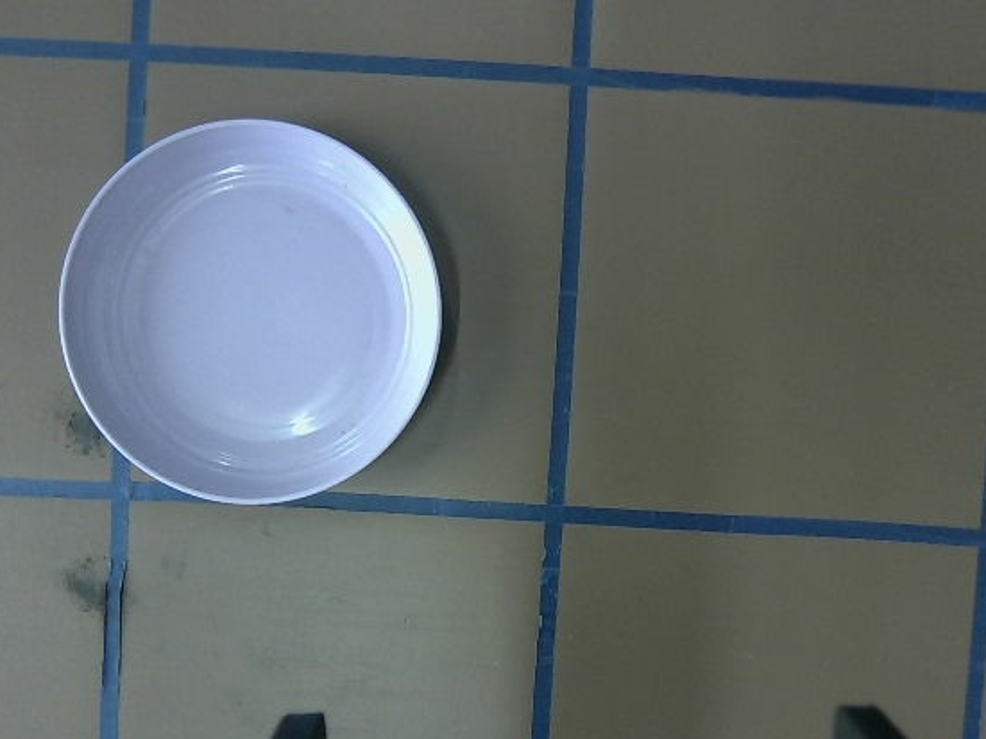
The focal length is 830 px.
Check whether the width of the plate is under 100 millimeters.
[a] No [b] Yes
a
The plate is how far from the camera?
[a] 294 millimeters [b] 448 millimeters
b
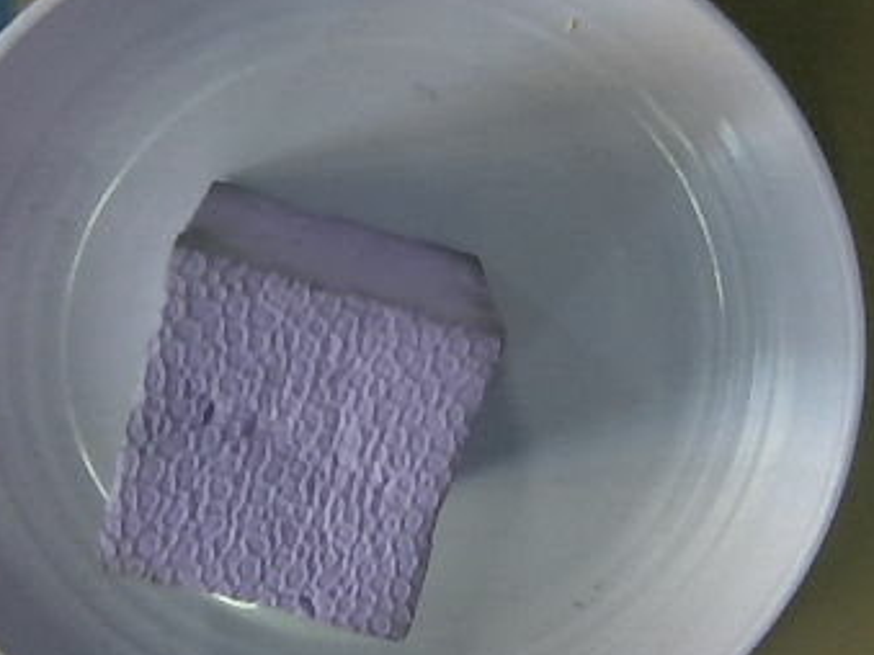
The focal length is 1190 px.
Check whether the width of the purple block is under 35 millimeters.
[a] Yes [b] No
b
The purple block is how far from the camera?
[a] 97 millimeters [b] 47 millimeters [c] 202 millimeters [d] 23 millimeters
c
